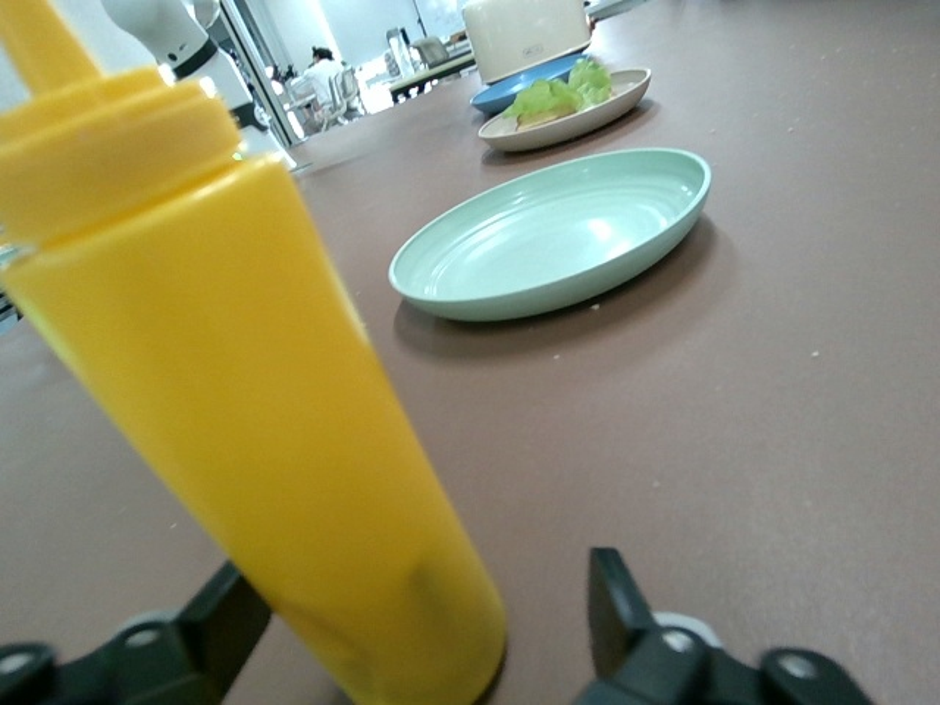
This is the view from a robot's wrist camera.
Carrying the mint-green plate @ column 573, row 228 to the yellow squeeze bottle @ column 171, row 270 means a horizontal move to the left in the frame.
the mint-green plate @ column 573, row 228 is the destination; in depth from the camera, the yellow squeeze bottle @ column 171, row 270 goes farther
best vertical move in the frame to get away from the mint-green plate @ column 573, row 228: down
